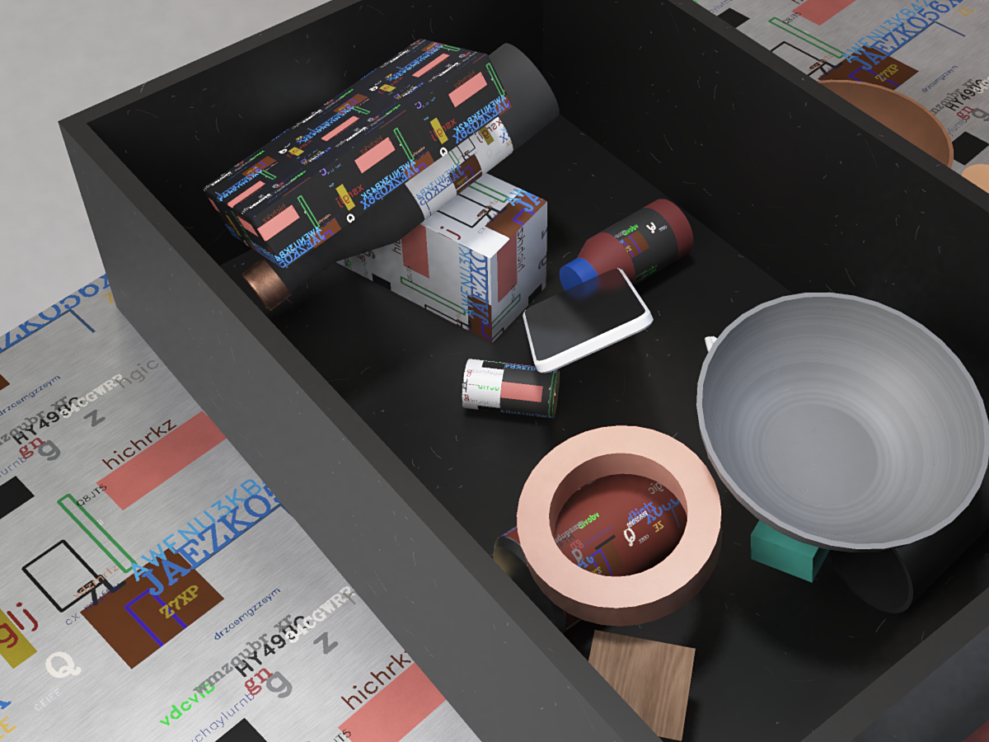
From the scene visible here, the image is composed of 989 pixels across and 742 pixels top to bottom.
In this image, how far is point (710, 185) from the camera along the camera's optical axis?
1.03m

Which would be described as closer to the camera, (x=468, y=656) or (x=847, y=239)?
(x=468, y=656)

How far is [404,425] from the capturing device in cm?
93.7

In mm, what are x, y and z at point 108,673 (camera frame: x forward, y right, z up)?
(822, -226, -177)

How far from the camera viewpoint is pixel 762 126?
947 mm

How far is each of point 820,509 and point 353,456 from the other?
10.36 inches

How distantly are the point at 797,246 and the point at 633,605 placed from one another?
0.35 metres

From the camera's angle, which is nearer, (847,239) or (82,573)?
(82,573)

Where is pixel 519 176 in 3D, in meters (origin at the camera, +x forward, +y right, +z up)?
(1.098, 0.020, 0.152)

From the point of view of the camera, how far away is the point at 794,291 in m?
1.01

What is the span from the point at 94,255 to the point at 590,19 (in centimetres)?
139.7

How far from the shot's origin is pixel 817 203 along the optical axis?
37.02 inches

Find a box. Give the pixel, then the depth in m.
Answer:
[357,149], 0.821 m

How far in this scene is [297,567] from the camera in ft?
2.85

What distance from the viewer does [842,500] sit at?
787mm

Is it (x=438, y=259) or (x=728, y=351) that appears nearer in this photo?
(x=728, y=351)

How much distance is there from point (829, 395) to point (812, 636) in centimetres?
14.3

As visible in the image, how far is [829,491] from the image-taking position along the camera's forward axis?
78.9 centimetres
